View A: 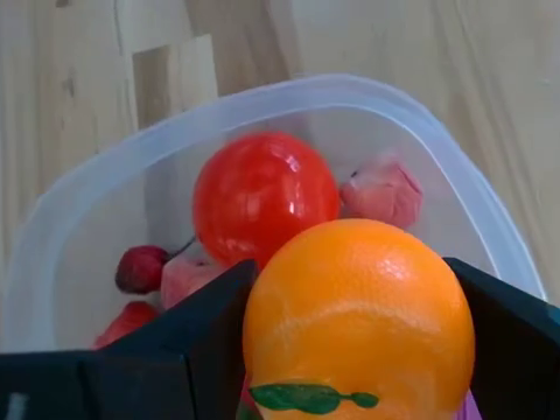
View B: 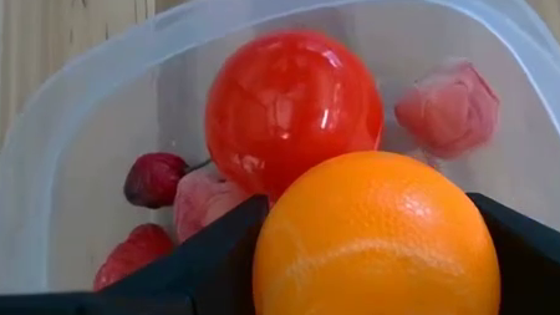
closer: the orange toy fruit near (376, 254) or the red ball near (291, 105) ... The orange toy fruit.
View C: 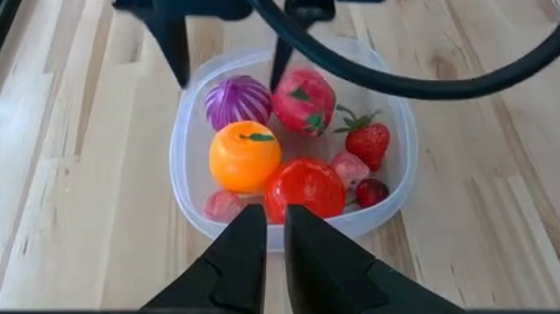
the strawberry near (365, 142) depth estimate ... 12.1 in.
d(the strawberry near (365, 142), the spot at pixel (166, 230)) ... 6.5 in.
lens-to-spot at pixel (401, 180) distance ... 12.0 in.
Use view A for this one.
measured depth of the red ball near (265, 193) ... 4.9 in.
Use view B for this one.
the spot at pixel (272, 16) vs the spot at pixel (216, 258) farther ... The spot at pixel (272, 16).
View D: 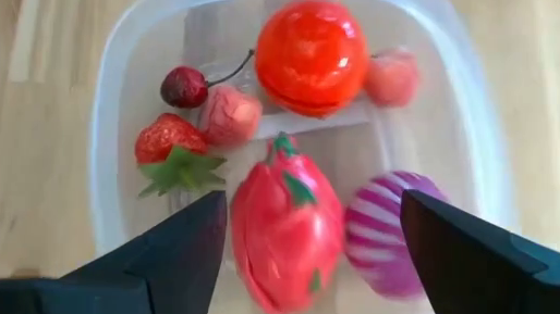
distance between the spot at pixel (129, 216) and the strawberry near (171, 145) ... 1.8 in.
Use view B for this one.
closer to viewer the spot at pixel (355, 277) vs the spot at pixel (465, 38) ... The spot at pixel (355, 277).
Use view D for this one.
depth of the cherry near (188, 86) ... 6.5 in.
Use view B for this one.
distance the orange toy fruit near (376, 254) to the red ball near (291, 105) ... 1.9 in.
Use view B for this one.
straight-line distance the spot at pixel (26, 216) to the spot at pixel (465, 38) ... 7.4 in.
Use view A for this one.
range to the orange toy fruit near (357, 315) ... 2.7 in.
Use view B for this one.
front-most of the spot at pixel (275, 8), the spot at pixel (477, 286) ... The spot at pixel (477, 286).
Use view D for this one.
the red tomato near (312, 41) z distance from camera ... 5.9 in.
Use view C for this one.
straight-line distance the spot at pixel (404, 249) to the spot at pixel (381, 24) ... 9.1 in.
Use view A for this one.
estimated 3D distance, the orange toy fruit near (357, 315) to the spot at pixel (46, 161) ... 7.5 in.
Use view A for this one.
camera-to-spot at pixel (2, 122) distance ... 8.3 in.
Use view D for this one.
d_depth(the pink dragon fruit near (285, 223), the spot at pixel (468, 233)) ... 2.1 in.
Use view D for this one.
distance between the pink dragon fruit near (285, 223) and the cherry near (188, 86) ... 3.2 in.
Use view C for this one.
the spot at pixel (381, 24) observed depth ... 16.7 in.
